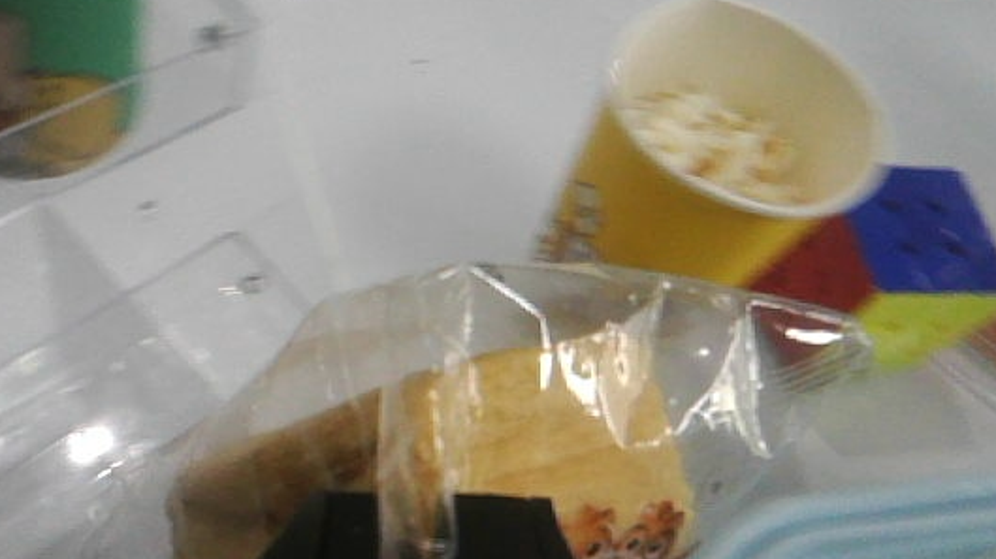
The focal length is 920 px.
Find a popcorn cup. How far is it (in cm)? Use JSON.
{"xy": [631, 209], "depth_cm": 37.2}
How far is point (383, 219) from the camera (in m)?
0.545
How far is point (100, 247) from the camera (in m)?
0.493
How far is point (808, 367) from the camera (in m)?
0.174
